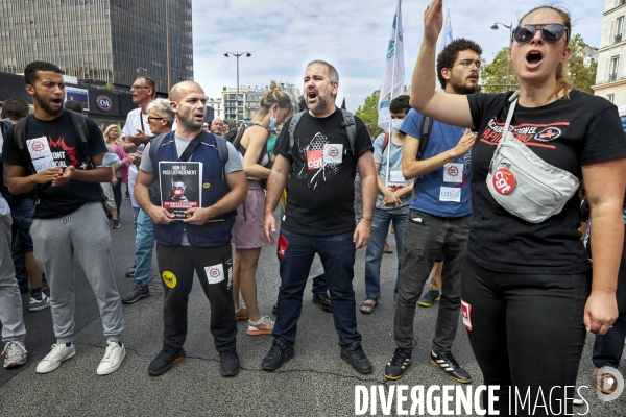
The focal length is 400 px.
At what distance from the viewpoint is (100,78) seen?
7988cm

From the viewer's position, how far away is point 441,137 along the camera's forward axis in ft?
9.15

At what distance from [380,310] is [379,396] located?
57.9 inches

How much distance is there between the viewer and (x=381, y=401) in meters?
2.56

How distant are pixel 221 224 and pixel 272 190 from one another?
0.46 meters

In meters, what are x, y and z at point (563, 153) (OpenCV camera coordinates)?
(0.93, -0.20, 1.46)

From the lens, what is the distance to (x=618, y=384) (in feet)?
8.82

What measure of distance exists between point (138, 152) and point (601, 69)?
45.8 meters

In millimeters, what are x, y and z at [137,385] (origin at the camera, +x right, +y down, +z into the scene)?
(-1210, 1217, 2719)

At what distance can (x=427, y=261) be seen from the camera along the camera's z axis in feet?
9.16

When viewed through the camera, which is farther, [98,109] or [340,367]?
[98,109]

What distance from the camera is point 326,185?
2.80 meters

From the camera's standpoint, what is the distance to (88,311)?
154 inches

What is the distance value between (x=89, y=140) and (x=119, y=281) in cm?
235

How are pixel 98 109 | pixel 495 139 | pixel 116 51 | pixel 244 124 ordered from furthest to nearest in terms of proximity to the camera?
pixel 116 51 > pixel 98 109 > pixel 244 124 > pixel 495 139

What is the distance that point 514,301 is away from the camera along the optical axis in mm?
1580

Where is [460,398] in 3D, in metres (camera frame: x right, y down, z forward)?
(0.97, 1.26, 2.61)

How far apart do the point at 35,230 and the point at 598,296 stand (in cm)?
336

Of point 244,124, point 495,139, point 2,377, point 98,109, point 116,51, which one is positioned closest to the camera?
point 495,139

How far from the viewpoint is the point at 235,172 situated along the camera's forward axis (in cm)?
289

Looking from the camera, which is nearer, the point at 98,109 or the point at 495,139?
the point at 495,139

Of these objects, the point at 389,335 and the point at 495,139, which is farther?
the point at 389,335

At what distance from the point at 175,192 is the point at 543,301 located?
2.27 metres
